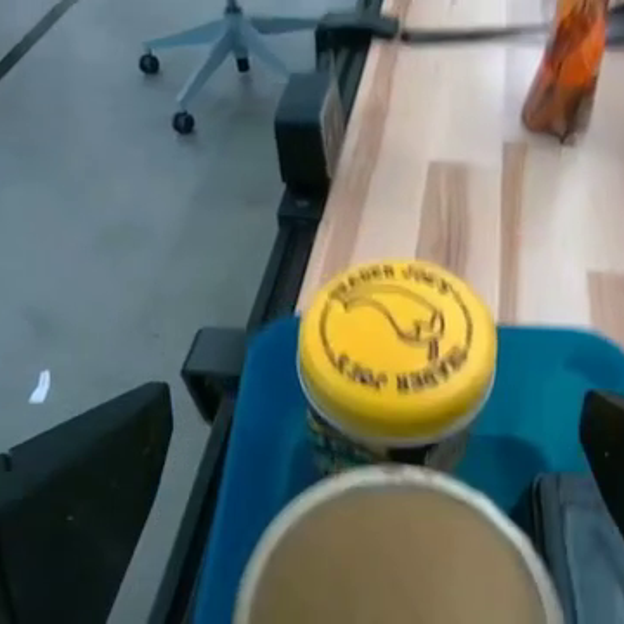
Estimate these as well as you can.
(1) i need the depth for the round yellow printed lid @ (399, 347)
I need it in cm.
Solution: ~13.4 centimetres
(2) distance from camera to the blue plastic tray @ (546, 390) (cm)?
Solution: ~19.6 centimetres
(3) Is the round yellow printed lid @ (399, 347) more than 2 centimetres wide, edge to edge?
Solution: Yep
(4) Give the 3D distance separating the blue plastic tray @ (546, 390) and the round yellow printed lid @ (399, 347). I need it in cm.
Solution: ~8.8 centimetres
